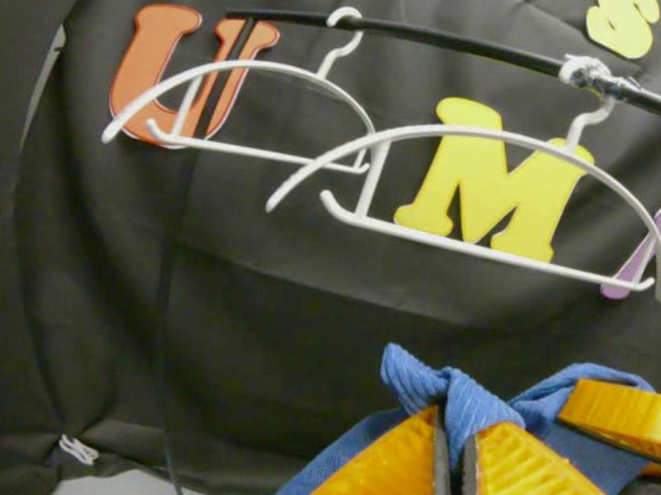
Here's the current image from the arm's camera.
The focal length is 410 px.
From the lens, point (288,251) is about 27 in away.
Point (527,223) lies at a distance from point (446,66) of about 14 in.
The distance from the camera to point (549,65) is 9 in.
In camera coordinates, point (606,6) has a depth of 21 in.
